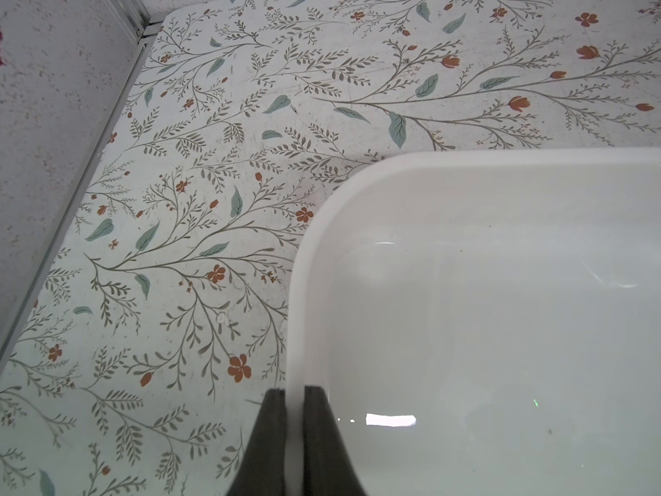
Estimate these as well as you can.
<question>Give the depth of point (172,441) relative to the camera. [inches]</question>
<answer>7.6 in</answer>
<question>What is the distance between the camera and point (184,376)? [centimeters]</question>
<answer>21.0 cm</answer>
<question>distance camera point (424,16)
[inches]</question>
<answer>12.3 in</answer>
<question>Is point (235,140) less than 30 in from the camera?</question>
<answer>yes</answer>
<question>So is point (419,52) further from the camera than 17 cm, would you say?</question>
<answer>yes</answer>
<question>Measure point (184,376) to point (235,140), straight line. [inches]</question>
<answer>8.7 in</answer>
